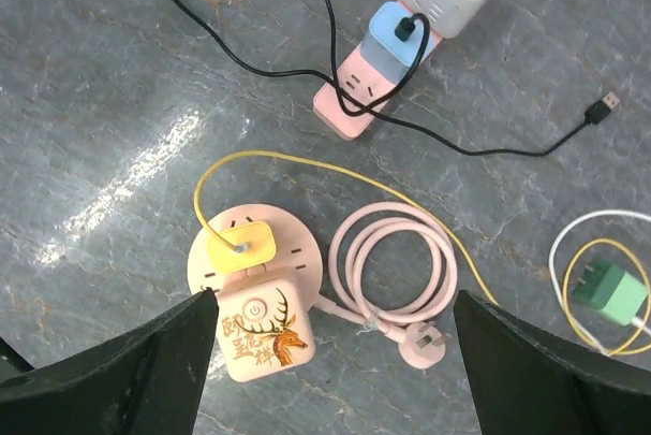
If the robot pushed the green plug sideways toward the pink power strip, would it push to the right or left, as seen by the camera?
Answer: left
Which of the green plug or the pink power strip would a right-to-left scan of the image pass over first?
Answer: the green plug
